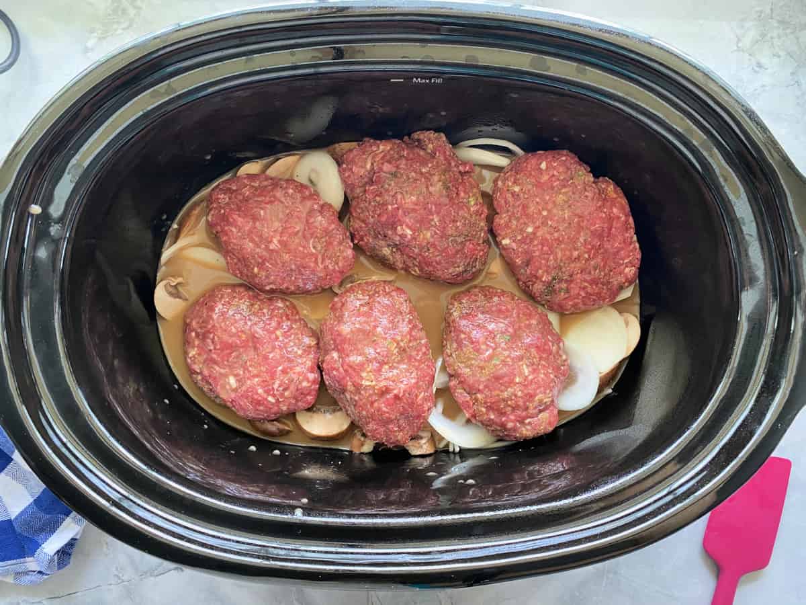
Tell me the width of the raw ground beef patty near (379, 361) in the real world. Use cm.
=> Approx. 5.8 centimeters
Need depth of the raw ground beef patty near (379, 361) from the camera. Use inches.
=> Approx. 17.5 inches
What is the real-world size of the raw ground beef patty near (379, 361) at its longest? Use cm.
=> Approx. 8.7 centimeters
